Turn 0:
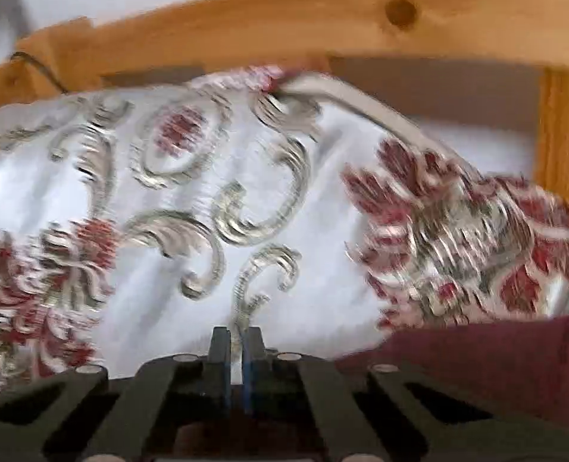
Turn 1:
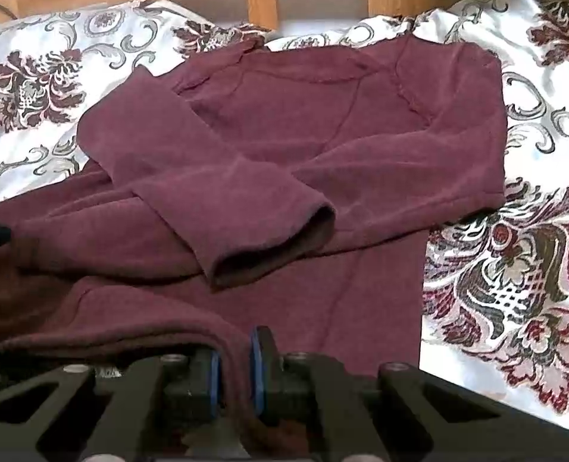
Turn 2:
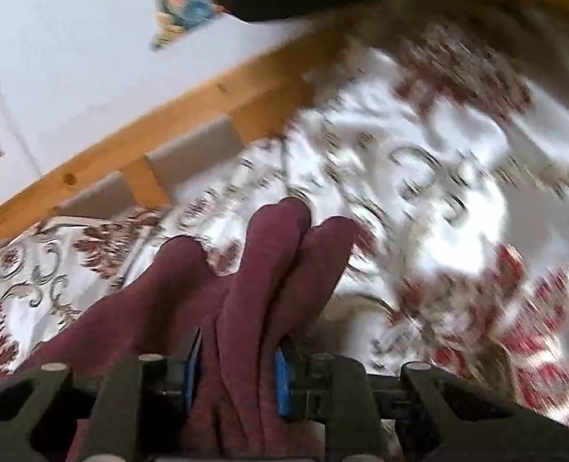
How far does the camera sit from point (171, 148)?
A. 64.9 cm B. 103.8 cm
A
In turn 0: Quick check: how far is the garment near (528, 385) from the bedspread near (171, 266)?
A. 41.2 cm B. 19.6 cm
B
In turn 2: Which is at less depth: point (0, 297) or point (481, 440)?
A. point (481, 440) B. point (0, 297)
A
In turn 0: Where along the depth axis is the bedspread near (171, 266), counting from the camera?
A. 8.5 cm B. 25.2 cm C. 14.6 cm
B
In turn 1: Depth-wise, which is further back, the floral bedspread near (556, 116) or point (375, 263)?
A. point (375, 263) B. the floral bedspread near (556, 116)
B
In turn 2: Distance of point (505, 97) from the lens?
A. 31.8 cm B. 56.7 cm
A
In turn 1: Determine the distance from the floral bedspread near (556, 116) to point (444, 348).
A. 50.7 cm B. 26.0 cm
B
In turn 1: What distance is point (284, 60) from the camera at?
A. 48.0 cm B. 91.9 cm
A
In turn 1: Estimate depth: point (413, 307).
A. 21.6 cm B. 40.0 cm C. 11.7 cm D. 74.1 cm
A
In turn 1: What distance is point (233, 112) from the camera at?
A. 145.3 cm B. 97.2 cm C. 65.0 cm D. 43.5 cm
D
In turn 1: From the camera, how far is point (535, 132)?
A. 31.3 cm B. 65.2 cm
A
